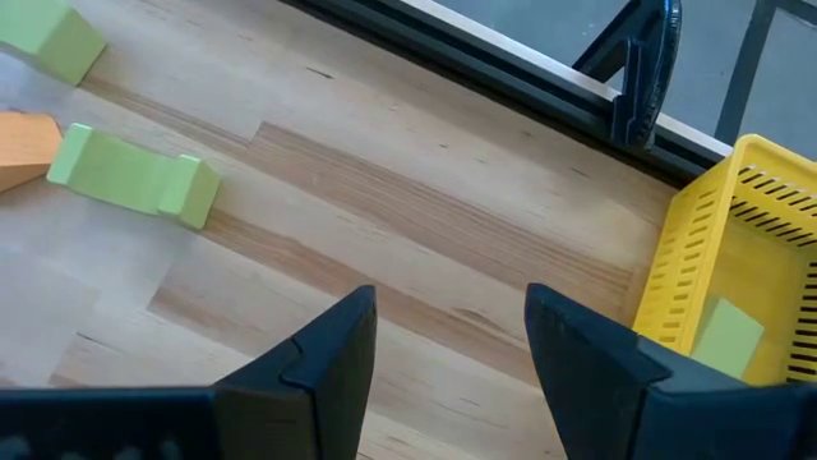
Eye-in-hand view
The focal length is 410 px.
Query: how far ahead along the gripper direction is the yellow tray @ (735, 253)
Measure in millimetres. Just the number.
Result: 129
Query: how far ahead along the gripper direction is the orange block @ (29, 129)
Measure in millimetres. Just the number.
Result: 110
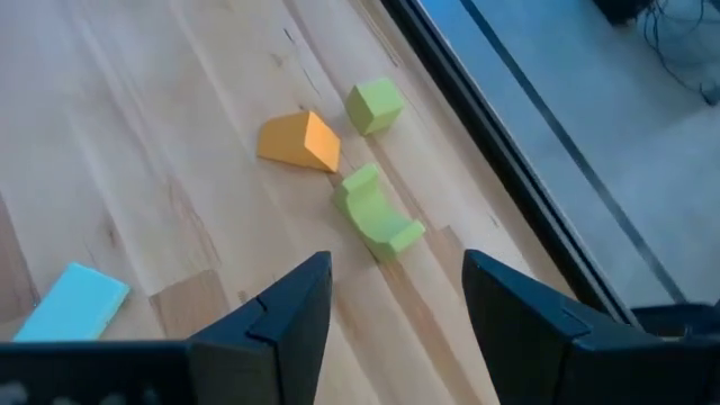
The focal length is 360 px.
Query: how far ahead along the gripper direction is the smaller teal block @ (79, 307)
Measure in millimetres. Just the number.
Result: 57
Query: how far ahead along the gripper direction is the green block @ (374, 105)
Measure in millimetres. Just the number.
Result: 183
